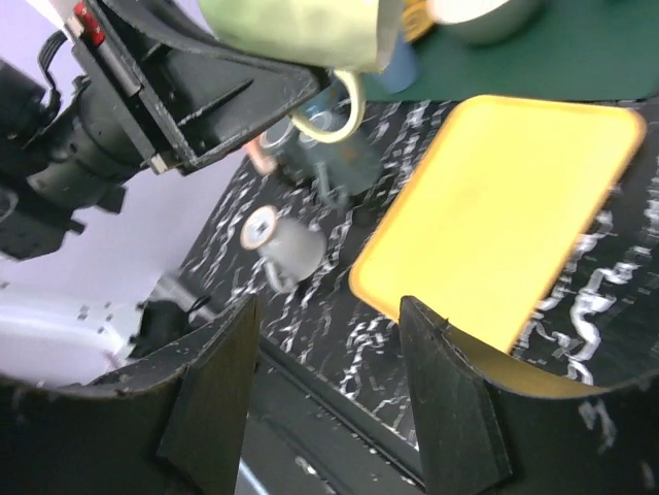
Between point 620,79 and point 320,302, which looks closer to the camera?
point 620,79

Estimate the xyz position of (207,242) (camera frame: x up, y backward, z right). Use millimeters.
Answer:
(18, -811, -254)

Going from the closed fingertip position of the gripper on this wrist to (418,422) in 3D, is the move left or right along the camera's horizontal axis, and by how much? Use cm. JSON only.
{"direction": "right", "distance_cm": 2.7}

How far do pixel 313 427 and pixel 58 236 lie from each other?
1.110 feet

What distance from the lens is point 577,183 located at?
40.8 centimetres

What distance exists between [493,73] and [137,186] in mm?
647

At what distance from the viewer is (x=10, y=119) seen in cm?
23.1

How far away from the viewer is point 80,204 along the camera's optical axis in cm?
28.5

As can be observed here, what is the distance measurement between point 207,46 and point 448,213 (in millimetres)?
355

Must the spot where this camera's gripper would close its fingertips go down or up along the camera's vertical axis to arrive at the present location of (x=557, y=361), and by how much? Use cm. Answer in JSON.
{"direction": "down", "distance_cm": 7.8}

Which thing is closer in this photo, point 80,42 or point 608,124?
point 80,42

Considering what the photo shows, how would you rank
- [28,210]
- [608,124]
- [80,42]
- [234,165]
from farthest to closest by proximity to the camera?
1. [234,165]
2. [608,124]
3. [28,210]
4. [80,42]

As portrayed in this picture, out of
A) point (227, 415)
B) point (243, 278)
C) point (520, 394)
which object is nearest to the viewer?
point (520, 394)

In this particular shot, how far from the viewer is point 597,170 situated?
0.40 metres

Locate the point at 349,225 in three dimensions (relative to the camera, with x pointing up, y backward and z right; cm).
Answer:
(3.8, -58.6, 2.3)

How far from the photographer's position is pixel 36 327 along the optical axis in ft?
1.52

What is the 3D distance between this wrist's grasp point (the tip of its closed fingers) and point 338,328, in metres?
0.38

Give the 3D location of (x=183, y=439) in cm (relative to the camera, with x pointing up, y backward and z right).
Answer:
(-3.5, -7.5, -2.8)

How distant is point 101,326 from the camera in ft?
1.63

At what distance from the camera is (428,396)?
0.10 metres

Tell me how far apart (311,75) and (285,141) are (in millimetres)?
437

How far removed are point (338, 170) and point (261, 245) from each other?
0.489 ft

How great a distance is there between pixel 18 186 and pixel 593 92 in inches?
21.42

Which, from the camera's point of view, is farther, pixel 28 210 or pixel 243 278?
pixel 243 278

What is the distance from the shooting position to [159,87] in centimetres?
21.4

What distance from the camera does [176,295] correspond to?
798 mm

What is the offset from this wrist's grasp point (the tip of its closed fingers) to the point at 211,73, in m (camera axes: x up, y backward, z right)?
(0.114, -0.063, -0.063)
